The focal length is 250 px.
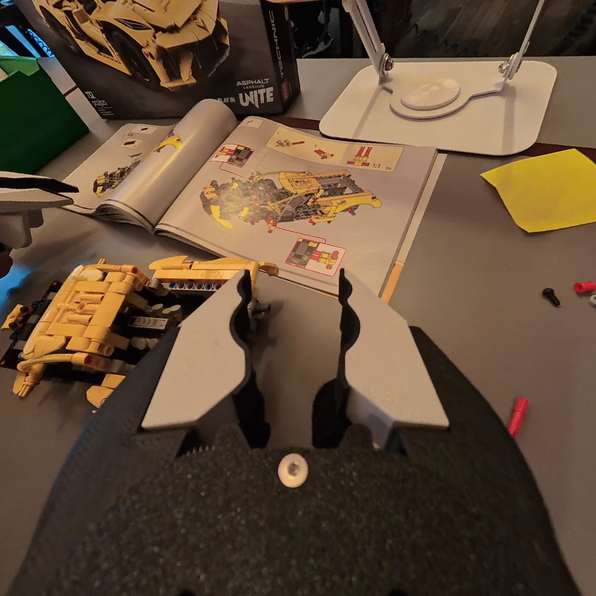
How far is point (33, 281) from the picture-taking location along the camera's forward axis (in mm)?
299

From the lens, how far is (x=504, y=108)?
26.0 centimetres

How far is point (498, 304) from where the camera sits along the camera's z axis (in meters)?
0.18

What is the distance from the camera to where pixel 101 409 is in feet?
0.21

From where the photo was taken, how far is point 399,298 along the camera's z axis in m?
0.19

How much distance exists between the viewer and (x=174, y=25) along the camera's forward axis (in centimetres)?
30.4

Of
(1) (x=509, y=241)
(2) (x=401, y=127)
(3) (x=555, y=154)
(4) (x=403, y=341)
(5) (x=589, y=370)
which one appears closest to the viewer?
(4) (x=403, y=341)

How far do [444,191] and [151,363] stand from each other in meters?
0.27

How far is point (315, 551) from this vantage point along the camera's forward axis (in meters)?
0.04

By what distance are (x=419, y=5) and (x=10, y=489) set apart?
3101 millimetres

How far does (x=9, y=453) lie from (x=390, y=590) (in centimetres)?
30.9

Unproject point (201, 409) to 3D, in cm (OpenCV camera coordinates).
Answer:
(-2.5, 2.9, 6.4)

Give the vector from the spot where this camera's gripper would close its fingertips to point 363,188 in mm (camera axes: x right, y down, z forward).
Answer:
(68, -96, 101)

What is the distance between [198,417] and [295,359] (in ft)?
0.42

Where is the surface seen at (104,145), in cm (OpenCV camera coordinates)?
(-32.9, -25.9, 42.6)

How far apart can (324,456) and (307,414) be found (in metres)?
0.13

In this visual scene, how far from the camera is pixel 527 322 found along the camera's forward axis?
16.7cm

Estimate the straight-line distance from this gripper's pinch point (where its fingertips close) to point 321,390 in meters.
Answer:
0.09

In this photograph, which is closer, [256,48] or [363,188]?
[363,188]

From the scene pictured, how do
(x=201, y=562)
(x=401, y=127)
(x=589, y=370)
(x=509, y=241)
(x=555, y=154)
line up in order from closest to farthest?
(x=201, y=562), (x=589, y=370), (x=509, y=241), (x=555, y=154), (x=401, y=127)

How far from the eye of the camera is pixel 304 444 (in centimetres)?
16.2

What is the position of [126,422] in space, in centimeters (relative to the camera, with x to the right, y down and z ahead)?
(-4.3, 3.1, 6.2)

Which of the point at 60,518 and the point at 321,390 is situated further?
the point at 321,390

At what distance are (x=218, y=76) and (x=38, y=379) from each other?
396mm

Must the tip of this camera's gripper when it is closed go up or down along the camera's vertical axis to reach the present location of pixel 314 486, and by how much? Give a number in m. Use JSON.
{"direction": "down", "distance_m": 0.051}

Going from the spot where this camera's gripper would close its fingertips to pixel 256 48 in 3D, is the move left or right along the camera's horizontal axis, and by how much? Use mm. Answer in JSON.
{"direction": "left", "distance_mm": 48}

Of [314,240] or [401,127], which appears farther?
[401,127]
